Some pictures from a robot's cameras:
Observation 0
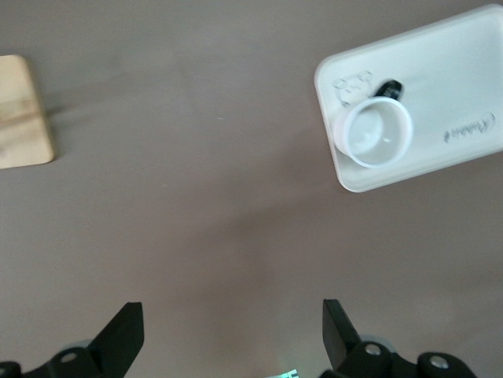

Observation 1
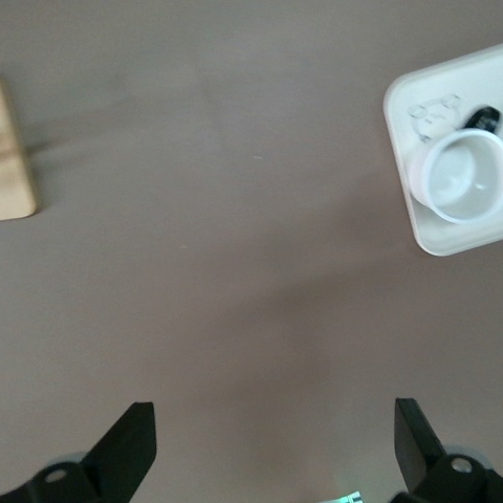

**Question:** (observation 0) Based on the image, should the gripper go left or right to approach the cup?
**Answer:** right

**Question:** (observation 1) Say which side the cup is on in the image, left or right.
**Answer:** right

